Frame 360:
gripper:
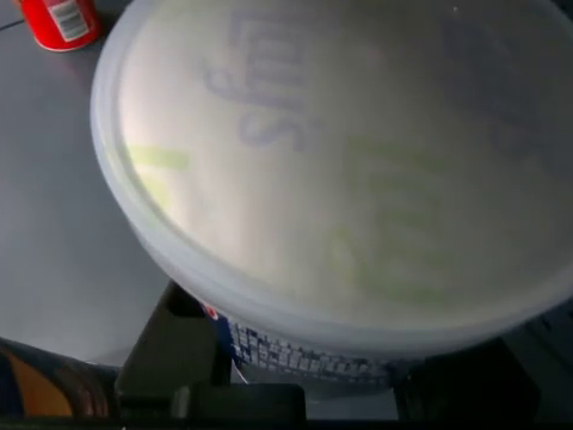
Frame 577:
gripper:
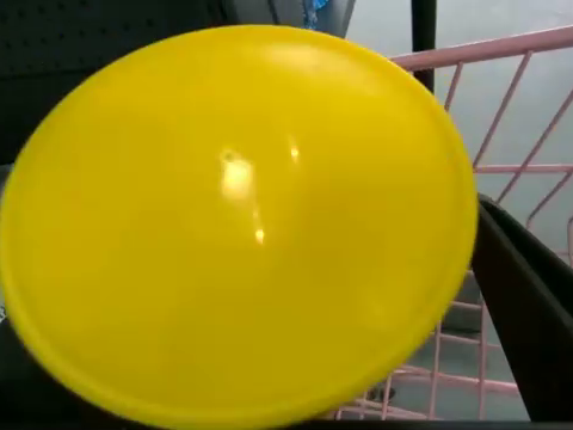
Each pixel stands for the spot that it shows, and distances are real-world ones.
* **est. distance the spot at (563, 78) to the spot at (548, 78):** 3.4 cm.
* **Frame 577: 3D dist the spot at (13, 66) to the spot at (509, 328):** 47.0 cm.
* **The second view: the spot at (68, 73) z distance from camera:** 37.2 cm.
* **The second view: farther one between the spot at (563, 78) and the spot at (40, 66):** The spot at (563, 78).
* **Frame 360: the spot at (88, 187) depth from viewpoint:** 29.2 cm.
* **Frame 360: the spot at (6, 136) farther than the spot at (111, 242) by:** 4.5 cm.
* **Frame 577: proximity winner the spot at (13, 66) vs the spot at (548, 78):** The spot at (13, 66).
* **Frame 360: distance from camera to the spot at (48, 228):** 27.4 cm.
